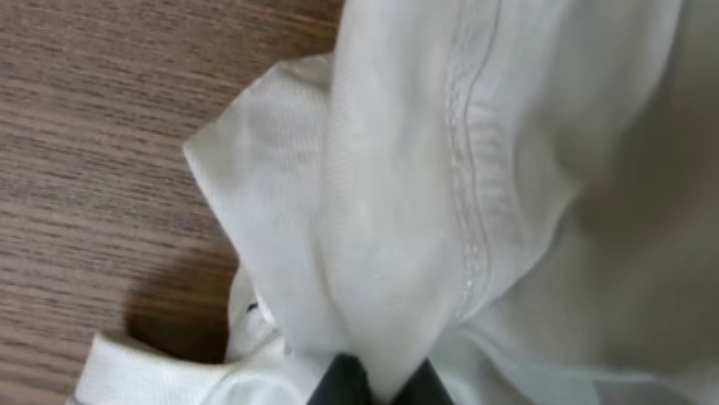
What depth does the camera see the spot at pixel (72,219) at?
127 mm

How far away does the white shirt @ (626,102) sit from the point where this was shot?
102 mm

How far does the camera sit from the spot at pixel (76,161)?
121 mm

